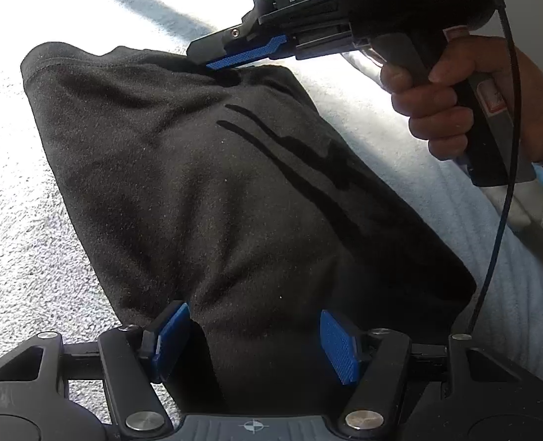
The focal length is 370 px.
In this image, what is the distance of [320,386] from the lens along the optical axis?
0.15m

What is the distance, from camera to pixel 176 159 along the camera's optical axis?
0.20 metres

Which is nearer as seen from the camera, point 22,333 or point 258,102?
point 22,333

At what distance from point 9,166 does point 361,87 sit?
0.43 metres

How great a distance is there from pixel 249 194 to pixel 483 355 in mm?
147

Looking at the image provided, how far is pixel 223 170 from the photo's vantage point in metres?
0.20

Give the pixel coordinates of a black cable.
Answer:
(506, 210)

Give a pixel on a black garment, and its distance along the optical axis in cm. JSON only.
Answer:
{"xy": [204, 177], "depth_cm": 19.7}

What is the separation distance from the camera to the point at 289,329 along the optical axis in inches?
6.32

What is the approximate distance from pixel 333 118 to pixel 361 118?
5.8 cm

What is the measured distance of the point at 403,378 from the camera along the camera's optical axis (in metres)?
0.08

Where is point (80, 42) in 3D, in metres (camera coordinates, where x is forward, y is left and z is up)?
(0.242, 0.148, 0.141)

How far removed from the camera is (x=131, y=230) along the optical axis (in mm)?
159

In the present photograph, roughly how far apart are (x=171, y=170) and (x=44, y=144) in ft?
0.23

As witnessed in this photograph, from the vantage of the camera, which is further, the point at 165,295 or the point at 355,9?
the point at 355,9

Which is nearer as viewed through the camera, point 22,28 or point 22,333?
point 22,333

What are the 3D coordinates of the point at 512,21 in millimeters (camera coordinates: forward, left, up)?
(1161, -1021, 840)

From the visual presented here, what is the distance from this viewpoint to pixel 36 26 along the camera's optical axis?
9.06 inches

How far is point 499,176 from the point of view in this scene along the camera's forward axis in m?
0.20
